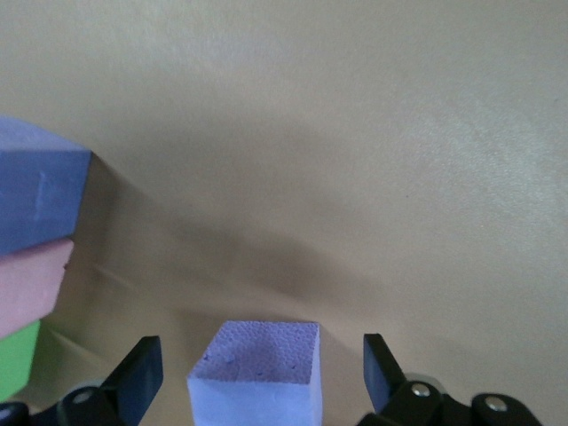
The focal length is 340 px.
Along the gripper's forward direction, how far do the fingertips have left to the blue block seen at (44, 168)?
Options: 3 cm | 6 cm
3 cm
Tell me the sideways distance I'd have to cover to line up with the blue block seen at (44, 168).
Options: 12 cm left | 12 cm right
12 cm left
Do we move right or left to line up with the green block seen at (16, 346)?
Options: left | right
left
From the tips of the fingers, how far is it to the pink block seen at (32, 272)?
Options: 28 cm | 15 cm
15 cm
